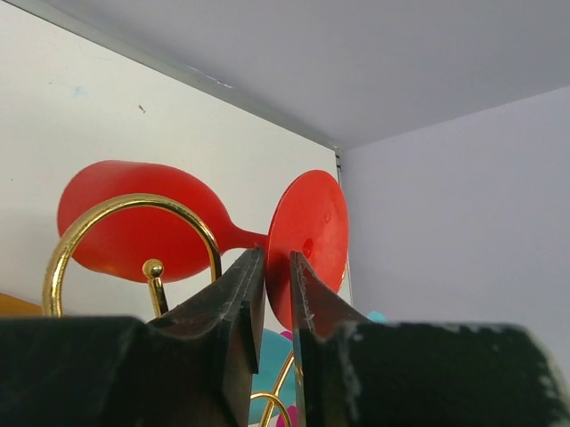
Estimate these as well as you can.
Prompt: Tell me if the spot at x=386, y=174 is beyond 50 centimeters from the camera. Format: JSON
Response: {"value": true}

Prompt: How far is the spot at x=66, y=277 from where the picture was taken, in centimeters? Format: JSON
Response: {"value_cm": 38.7}

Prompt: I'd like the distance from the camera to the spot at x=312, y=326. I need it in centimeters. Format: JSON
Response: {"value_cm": 7.1}

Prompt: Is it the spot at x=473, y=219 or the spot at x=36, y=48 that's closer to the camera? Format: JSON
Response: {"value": "spot at x=36, y=48"}

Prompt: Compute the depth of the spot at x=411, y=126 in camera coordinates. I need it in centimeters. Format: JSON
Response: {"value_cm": 88.5}

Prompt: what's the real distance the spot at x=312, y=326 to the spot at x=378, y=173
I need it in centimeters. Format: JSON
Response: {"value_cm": 92.6}

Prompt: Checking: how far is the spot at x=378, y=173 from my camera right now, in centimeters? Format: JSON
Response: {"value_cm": 95.4}

